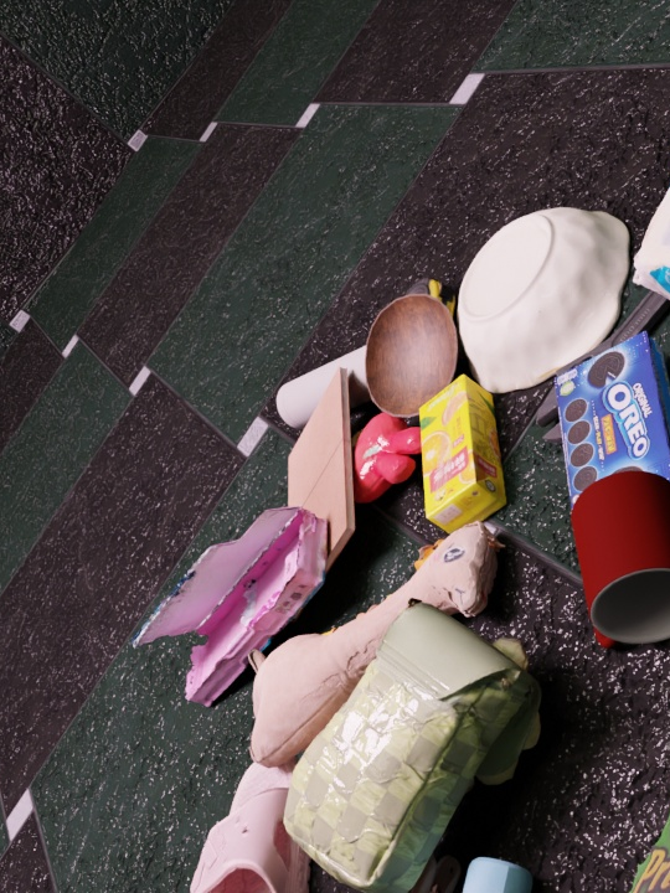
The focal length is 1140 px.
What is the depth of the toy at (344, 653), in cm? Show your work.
Edges: (250, 741), (498, 543)
True span ≈ 25.6 cm
Apparent span = sqrt((498 - 250)^2 + (741 - 543)^2) = 317 px
Depth = focal length * true span / apparent span = 1140 * 25.6 / 317 = 92.1 cm
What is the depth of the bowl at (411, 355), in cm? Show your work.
Edges: (412, 293), (411, 418)
True span ≈ 11.4 cm
Apparent span = sqrt((412 - 411)^2 + (418 - 293)^2) = 125 px
Depth = focal length * true span / apparent span = 1140 * 11.4 / 125 = 104.0 cm
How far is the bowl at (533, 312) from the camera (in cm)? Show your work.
Edges: (539, 210), (538, 384)
True span ≈ 15.3 cm
Apparent span = sqrt((539 - 538)^2 + (384 - 210)^2) = 174 px
Depth = focal length * true span / apparent span = 1140 * 15.3 / 174 = 100.2 cm
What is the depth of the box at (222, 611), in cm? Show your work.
Edges: (328, 531), (185, 685)
True span ≈ 19.1 cm
Apparent span = sqrt((328 - 185)^2 + (685 - 531)^2) = 210 px
Depth = focal length * true span / apparent span = 1140 * 19.1 / 210 = 103.7 cm
